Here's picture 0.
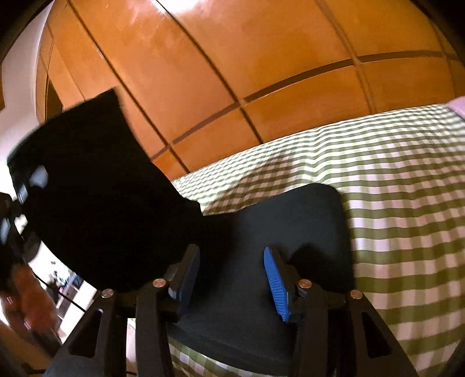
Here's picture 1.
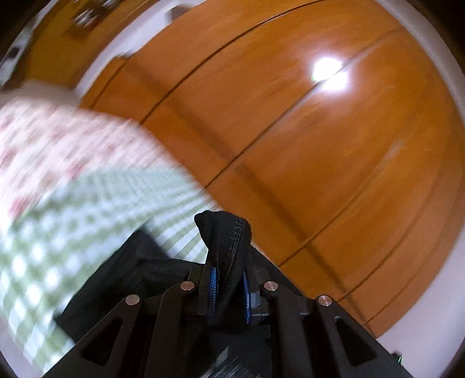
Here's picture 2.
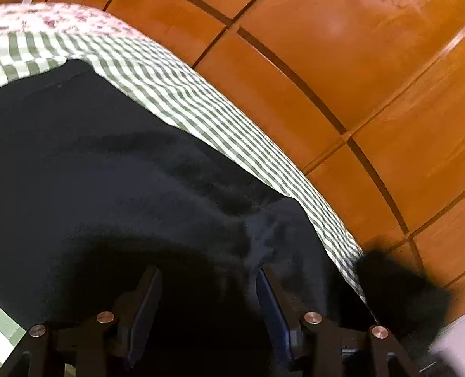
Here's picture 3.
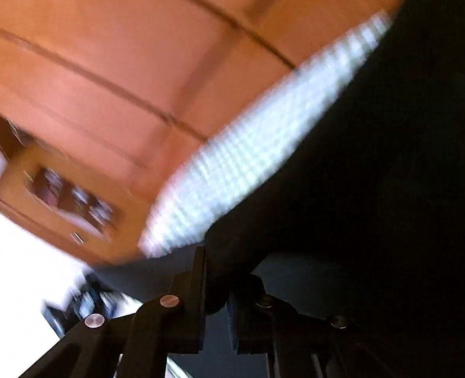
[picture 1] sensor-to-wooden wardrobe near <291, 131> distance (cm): 52.9
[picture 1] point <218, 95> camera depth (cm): 53.4
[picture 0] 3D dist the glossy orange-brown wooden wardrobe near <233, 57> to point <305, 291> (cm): 58.5
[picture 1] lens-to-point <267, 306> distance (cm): 6.6
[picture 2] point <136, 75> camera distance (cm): 29.8
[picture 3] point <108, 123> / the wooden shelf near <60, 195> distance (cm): 165.4
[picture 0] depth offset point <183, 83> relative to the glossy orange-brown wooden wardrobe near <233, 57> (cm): 10.1
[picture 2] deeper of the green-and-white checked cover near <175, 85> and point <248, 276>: green-and-white checked cover near <175, 85>
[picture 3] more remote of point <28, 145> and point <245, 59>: point <28, 145>
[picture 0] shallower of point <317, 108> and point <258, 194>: point <258, 194>
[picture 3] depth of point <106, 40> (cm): 44.7
